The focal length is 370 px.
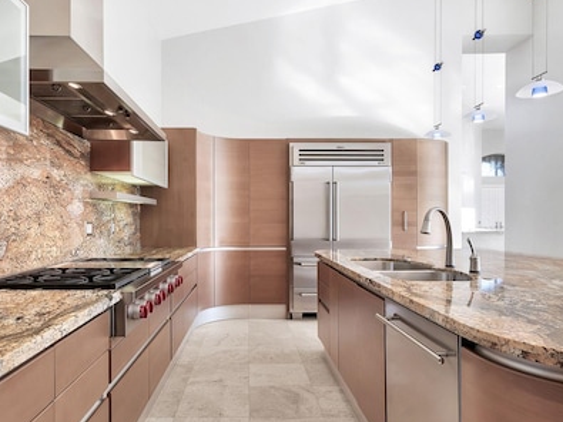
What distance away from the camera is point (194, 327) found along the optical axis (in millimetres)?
3960

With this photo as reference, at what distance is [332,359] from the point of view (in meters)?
2.75

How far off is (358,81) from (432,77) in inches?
40.8

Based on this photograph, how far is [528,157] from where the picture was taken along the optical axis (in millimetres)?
5599

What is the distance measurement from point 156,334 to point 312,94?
3888mm

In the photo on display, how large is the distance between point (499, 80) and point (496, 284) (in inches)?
299

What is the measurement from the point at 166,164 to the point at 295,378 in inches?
98.0

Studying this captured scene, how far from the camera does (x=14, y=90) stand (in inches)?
48.7

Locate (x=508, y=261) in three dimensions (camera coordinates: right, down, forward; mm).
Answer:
(1418, 325, 2453)

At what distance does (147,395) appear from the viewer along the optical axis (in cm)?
202

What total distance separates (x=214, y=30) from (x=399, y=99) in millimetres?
2670

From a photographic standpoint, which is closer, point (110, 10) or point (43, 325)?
point (43, 325)

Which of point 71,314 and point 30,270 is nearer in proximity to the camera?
point 71,314

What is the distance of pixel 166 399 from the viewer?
93.1 inches

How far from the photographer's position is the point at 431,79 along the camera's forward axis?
209 inches

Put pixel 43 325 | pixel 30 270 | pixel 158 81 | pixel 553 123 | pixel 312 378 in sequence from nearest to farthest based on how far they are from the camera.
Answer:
pixel 43 325
pixel 30 270
pixel 312 378
pixel 158 81
pixel 553 123

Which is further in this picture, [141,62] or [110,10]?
[141,62]

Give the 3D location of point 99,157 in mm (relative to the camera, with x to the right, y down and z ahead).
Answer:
(-1409, -408, 2710)

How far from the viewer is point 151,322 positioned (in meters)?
2.13

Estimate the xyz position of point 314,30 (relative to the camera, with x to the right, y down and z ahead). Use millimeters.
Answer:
(413, -2433, 5077)

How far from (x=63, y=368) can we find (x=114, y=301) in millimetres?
418

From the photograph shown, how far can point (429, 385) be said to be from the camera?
1260 millimetres

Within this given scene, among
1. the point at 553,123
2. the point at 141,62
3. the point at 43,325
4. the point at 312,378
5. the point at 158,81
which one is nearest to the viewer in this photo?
the point at 43,325
